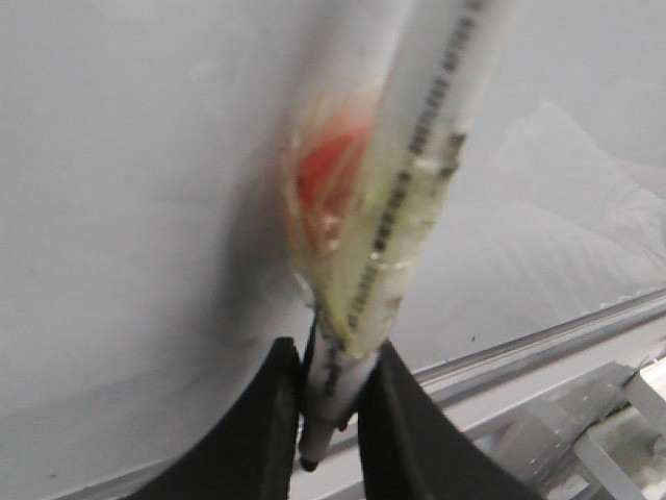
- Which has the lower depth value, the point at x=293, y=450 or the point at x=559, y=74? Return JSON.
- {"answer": "point at x=293, y=450"}
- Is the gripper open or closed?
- The gripper is closed around a long, pale object.
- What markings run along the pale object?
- Rows of small, dark, blurry marks
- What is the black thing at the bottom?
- It looks like the fingers of the gripper.
